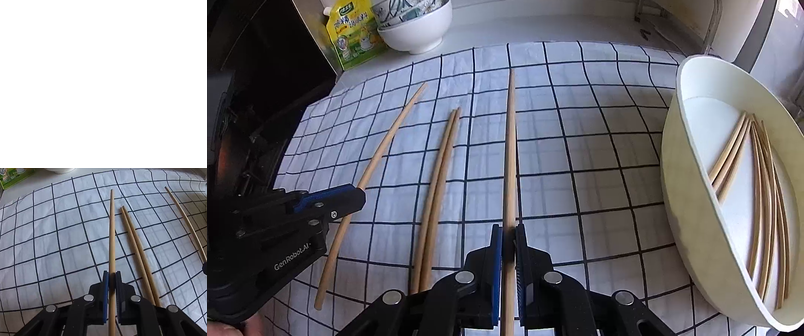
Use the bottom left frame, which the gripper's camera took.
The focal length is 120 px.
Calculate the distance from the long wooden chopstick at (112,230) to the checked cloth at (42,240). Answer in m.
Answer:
It comes to 0.124m.
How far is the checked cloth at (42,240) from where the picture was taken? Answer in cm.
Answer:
It's roughly 19.1cm from the lens.
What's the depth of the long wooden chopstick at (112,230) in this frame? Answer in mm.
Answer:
Approximately 147mm.
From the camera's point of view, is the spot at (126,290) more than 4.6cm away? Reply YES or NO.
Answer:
YES
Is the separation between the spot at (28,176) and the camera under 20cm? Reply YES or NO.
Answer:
NO
